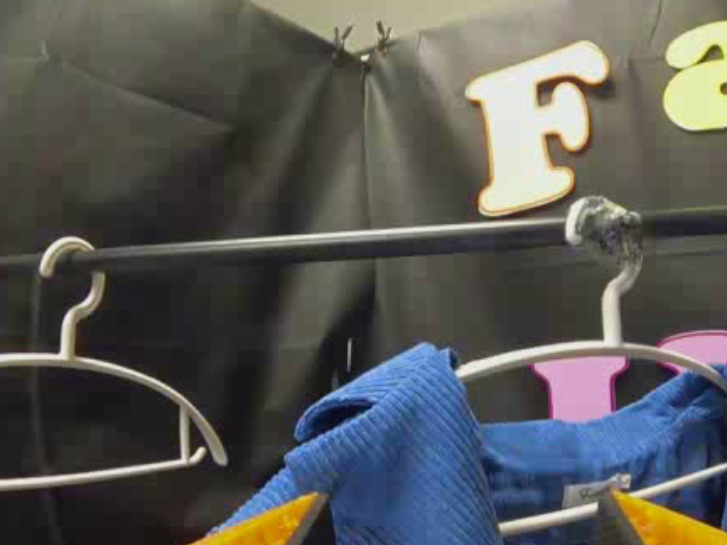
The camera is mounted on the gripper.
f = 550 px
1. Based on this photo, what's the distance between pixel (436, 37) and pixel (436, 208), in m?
0.450 m
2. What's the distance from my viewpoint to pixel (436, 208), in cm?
93.1 cm
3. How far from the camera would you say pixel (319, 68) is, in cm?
104.2 cm
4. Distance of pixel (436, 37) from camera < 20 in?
no
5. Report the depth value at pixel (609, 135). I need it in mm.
745 mm
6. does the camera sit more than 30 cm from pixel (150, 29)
yes
